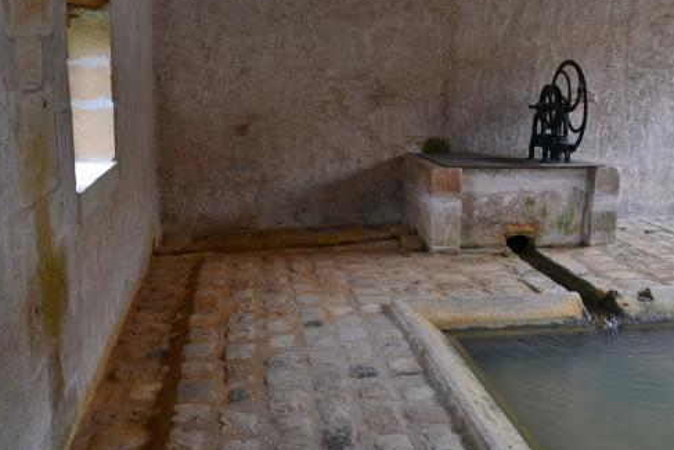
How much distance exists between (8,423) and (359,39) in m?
4.84

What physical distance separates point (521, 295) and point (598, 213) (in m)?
1.71

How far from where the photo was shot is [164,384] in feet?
10.4

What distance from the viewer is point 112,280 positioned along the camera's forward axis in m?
3.69

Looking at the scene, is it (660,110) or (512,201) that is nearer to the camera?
(512,201)

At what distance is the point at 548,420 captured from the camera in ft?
10.4

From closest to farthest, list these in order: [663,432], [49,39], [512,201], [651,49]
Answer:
1. [49,39]
2. [663,432]
3. [512,201]
4. [651,49]

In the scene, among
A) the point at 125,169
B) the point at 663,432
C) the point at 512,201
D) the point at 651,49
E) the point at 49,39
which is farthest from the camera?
the point at 651,49

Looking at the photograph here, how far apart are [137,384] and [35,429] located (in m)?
0.98

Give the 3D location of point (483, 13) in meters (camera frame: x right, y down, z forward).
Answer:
(1.36, -1.96, 6.27)

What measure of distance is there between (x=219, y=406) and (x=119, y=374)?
0.63 m

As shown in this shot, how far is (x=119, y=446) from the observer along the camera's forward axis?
104 inches

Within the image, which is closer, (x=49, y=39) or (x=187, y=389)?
(x=49, y=39)

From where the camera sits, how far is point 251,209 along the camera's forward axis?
6290 millimetres

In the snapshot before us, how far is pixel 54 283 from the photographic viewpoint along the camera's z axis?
2.51 m

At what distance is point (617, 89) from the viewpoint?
21.7 ft

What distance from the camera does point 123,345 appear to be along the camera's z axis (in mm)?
3610

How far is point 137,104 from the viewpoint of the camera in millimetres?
4867

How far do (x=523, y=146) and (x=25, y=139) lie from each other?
5208mm

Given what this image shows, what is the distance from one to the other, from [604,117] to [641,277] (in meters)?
2.46

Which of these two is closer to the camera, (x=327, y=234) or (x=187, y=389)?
(x=187, y=389)

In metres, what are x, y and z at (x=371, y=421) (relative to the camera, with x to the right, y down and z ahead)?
(0.14, 0.79, 2.77)

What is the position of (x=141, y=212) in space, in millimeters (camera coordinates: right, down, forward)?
(-1365, -89, 4936)
